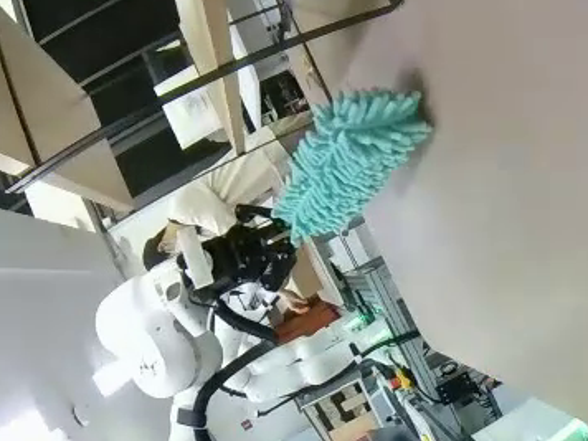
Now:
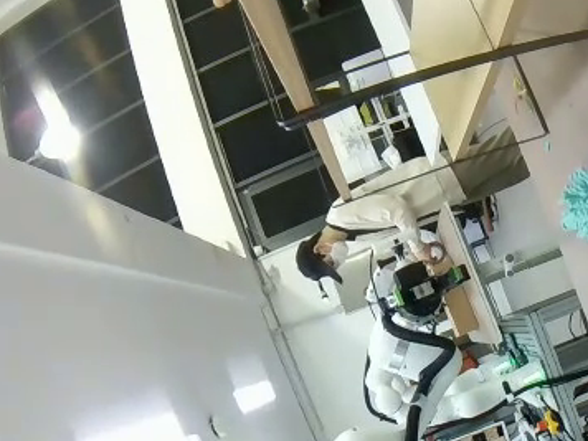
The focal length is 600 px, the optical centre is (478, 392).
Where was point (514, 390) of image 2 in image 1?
[362, 351]
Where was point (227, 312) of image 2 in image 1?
[79, 294]
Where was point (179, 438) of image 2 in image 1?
[44, 435]
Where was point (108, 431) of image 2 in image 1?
out of view
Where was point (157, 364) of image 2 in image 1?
[12, 362]
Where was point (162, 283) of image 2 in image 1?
[10, 275]
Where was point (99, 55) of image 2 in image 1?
out of view
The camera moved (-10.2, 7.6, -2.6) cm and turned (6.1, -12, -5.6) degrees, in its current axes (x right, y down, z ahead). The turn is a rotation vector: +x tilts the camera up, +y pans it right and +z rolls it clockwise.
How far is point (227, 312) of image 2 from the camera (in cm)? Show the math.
In image 1: (79, 294)
Lens distortion: too large to triangulate
Depth ≈ 438.0 cm
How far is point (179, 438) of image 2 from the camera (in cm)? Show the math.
In image 1: (44, 435)
Lens distortion: too large to triangulate
Depth ≈ 296.4 cm
